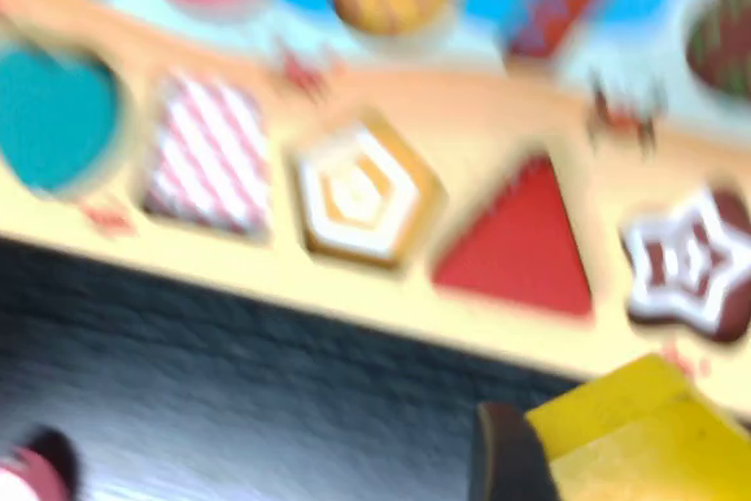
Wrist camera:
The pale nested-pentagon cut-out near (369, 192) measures 3.4 centimetres across.
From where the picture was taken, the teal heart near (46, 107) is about 20.0 centimetres away.
